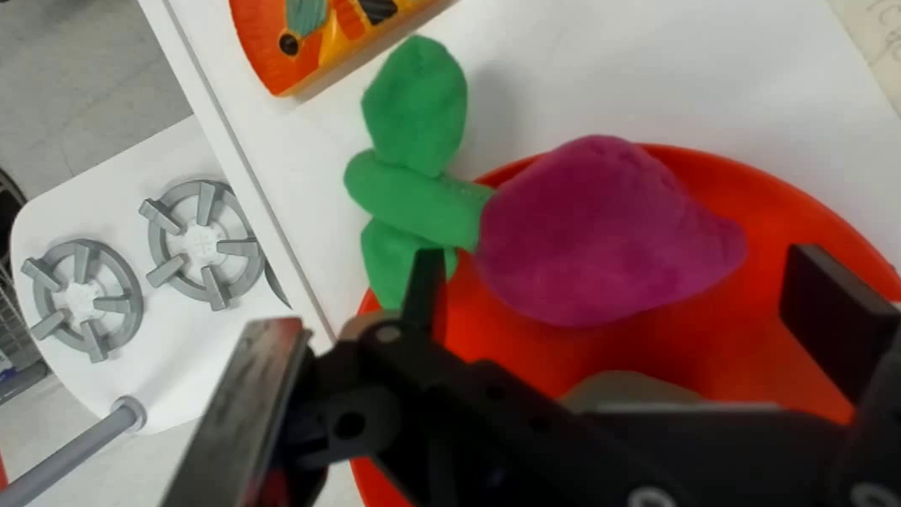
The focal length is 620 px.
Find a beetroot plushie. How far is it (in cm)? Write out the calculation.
Position in the image: (594, 243)
Endpoints: (365, 151), (661, 305)
Apparent span = √((661 − 365)² + (305 − 151)²) = 334 px
True span ≈ 9.3 cm
Distance from the camera = focal length × true span ÷ apparent span = 620 × 9.3 ÷ 334 = 17.3 cm
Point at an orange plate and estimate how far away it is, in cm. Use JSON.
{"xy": [711, 343], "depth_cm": 19.5}
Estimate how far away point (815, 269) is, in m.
0.15
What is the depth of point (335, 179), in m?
0.22
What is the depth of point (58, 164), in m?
1.23
